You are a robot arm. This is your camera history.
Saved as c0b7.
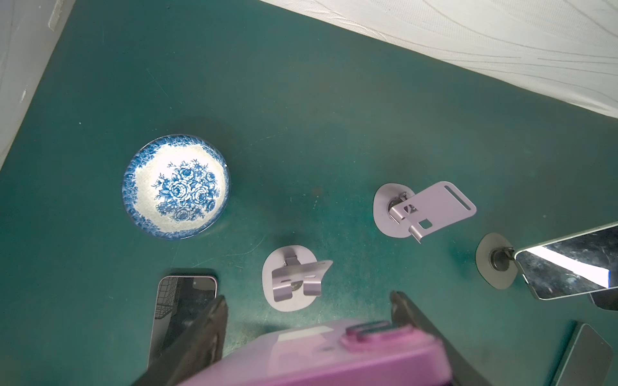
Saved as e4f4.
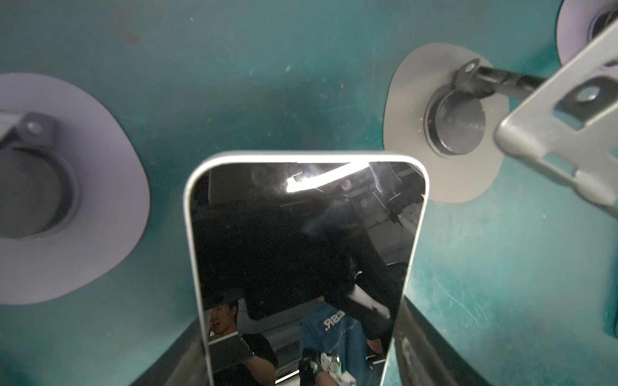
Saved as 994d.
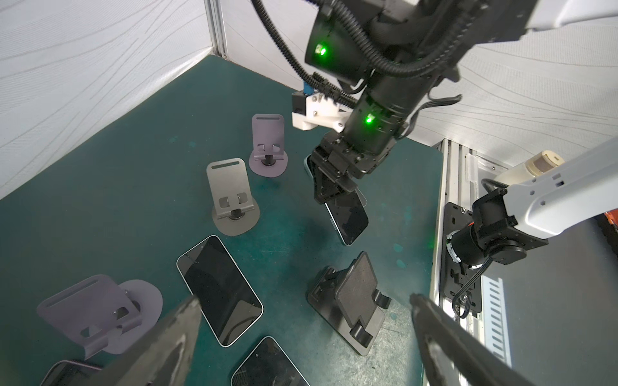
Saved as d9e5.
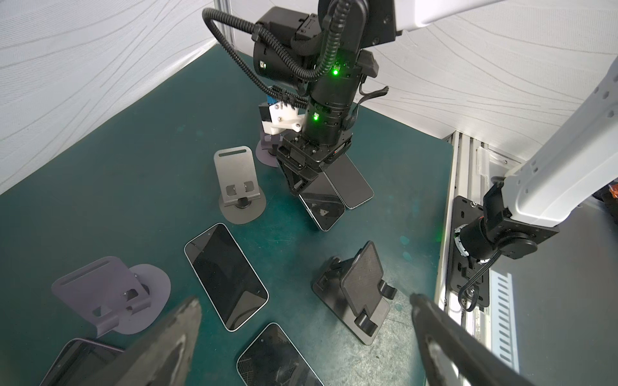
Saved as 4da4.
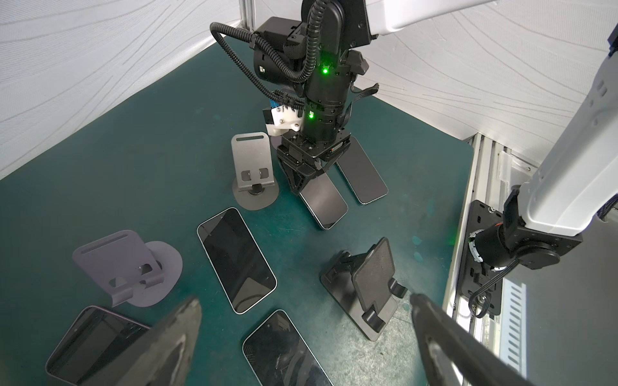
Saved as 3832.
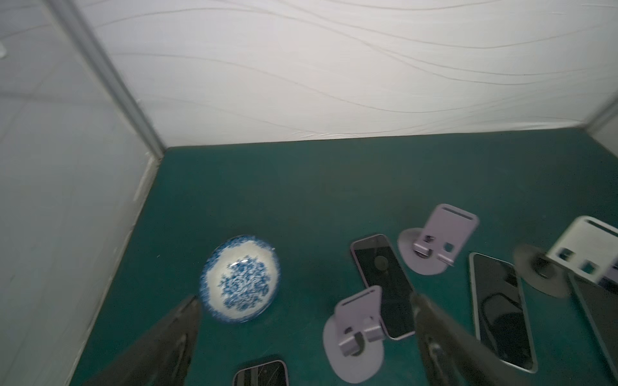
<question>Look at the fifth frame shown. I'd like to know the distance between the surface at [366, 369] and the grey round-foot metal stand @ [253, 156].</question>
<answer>Roughly 33.3 centimetres</answer>
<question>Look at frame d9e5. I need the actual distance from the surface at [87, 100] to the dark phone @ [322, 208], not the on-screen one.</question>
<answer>Roughly 50.3 centimetres</answer>
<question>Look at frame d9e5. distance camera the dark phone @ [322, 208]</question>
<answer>Roughly 41.6 centimetres</answer>
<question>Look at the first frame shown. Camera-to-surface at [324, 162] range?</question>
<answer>Roughly 35.0 centimetres</answer>
